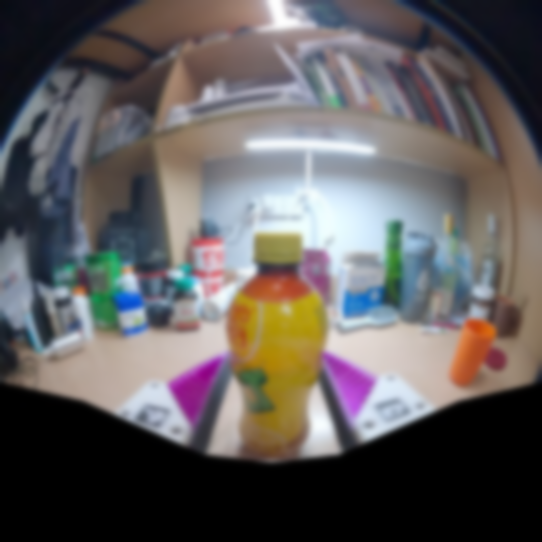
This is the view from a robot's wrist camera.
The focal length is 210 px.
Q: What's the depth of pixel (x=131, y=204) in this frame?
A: I'd estimate 70.8 cm.
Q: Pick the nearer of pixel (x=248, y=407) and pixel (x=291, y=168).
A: Pixel (x=248, y=407) is nearer the lens.
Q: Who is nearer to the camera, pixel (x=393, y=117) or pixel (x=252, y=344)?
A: Pixel (x=252, y=344) is nearer the lens.
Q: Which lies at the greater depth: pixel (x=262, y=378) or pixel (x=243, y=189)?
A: The more distant is pixel (x=243, y=189).
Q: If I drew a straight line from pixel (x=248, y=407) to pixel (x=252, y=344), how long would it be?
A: Roughly 6.8 cm.
